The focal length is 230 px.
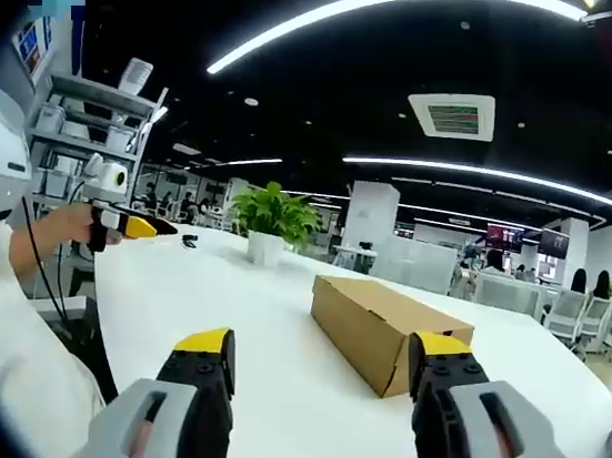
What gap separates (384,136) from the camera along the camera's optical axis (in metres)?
3.309

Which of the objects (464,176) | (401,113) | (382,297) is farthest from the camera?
(464,176)

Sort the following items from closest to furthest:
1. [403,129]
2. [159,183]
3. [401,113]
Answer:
1. [401,113]
2. [403,129]
3. [159,183]

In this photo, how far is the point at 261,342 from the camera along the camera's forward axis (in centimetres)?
32.7

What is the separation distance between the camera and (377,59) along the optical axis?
1779 millimetres

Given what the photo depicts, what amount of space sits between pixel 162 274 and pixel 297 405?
460mm

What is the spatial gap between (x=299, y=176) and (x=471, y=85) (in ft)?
13.919

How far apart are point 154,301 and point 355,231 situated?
5101 mm

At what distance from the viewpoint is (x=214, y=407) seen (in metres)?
0.058

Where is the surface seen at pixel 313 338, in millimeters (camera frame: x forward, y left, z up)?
(377, -13, -192)

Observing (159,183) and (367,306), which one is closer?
(367,306)

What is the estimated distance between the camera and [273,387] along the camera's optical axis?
0.222 meters

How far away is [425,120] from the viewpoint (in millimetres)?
2292

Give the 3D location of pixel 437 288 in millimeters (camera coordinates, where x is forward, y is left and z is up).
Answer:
(1037, -669, -310)

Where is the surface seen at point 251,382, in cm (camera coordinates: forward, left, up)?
(22.3, 6.4, -17.7)

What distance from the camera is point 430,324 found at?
26.1cm

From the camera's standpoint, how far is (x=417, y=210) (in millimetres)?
5199

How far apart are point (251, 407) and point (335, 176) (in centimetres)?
555.4

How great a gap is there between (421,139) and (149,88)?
4.441 metres

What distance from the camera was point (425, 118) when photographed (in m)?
2.251

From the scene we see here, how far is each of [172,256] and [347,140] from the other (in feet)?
11.995

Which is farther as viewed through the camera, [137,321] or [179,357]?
[137,321]

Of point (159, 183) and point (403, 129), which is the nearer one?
point (403, 129)
